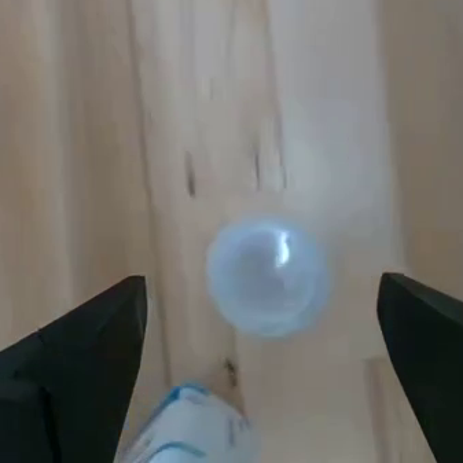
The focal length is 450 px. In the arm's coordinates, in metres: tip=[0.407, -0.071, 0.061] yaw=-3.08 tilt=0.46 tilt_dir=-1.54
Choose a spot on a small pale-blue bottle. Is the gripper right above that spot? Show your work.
Small pale-blue bottle: pixel (268, 276)
Where the gripper would land: (243, 282)
Gap right in the image: about 0.010 m
Gap up in the image: about 0.002 m
Image right, in the arm's axes = (cos(yaw), sin(yaw)) = (cos(-3.08), sin(-3.08)) = (-0.998, -0.062)
Image up, in the arm's axes = (-sin(yaw), cos(yaw)) = (0.062, -0.998)
Move = gap right * image right + gap up * image up = 0.010 * (-0.998, -0.062) + 0.002 * (0.062, -0.998) = (-0.010, -0.003) m
New position = tip + move = (0.407, -0.071) + (-0.010, -0.003) = (0.397, -0.074) m
Length of the move = sqrt((-0.010)^2 + (-0.003)^2) = 0.010 m
Lined up (within 0.02 m)? 0.010 < 0.02, so yes
